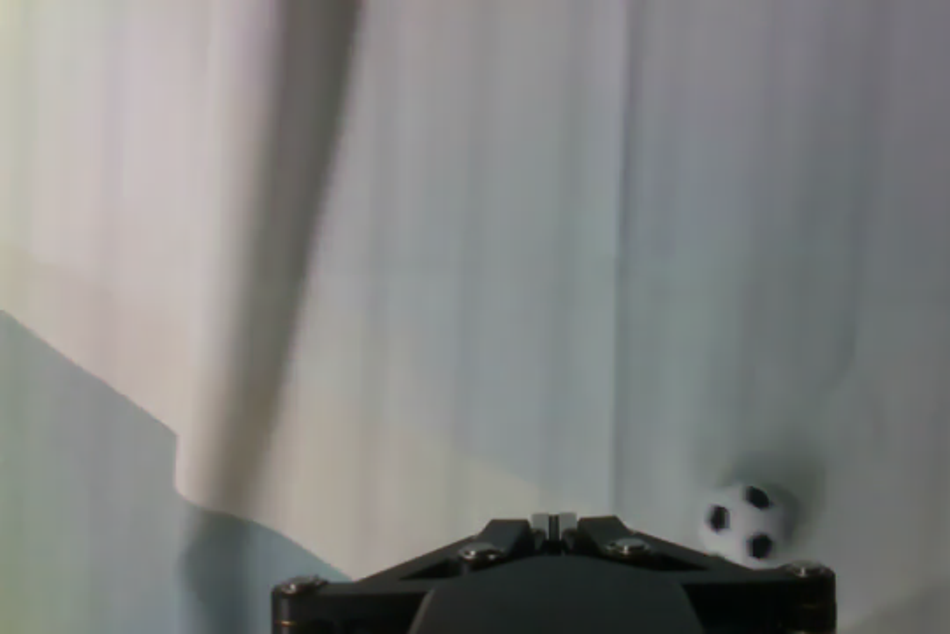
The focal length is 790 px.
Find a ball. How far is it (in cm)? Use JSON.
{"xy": [745, 522], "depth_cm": 30.0}
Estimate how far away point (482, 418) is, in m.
0.337
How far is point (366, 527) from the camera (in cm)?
34.3
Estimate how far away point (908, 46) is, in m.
0.316
